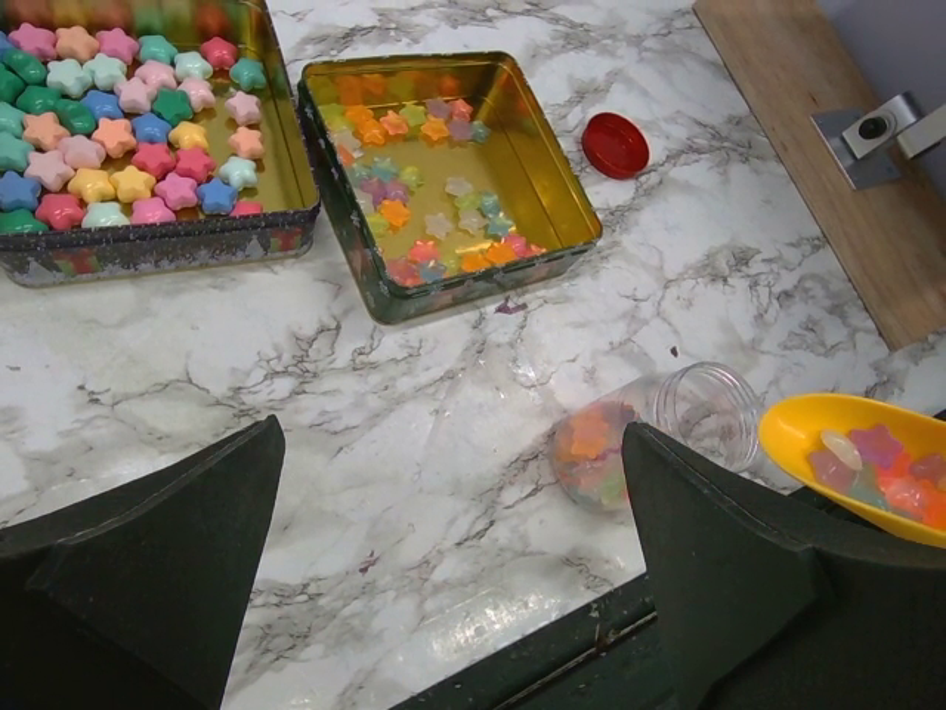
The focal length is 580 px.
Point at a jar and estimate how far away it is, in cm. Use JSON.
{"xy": [725, 428], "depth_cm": 30.8}
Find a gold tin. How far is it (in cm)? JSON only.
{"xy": [523, 166], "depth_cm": 46.5}
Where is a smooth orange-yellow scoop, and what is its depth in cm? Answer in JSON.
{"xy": [793, 425], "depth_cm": 26.8}
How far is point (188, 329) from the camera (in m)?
0.343
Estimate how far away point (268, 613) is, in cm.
30.9
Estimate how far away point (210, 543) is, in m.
0.108
